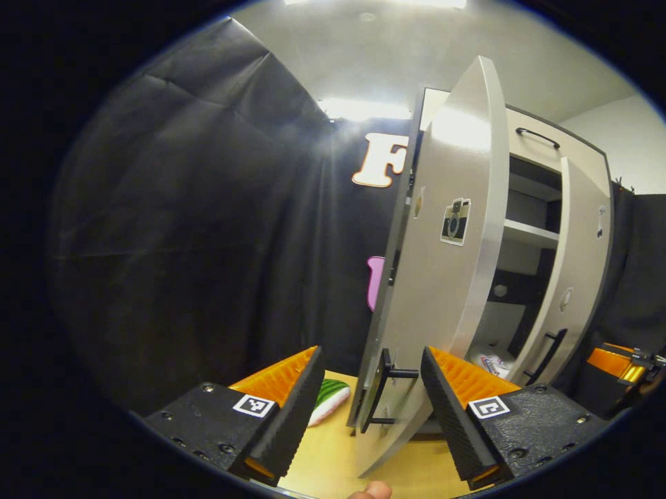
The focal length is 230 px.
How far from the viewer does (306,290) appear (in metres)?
0.98

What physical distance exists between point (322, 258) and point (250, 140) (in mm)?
625

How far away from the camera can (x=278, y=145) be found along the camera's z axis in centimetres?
65.8

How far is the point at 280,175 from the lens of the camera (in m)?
0.73

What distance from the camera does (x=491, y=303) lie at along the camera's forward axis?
532 millimetres

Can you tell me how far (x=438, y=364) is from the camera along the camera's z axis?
0.10 m

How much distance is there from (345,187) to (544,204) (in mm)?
786

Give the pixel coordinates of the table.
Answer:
(334, 457)

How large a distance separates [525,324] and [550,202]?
0.45 meters

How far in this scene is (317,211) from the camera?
955 mm

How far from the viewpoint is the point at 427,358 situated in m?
0.11

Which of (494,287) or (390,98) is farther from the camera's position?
(390,98)

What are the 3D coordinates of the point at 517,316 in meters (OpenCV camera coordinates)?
(0.579, 0.250, 0.496)

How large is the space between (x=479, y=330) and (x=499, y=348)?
0.12 metres

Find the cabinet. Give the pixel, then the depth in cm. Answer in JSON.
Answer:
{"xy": [535, 208], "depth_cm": 45.7}

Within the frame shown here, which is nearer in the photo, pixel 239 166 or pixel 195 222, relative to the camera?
pixel 195 222

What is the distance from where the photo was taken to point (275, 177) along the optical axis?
2.301ft

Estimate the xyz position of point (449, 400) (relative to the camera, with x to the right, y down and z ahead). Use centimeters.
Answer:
(4.6, 7.5, 6.4)

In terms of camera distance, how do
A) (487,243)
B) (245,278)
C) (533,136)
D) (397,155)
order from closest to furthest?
(487,243) → (533,136) → (245,278) → (397,155)
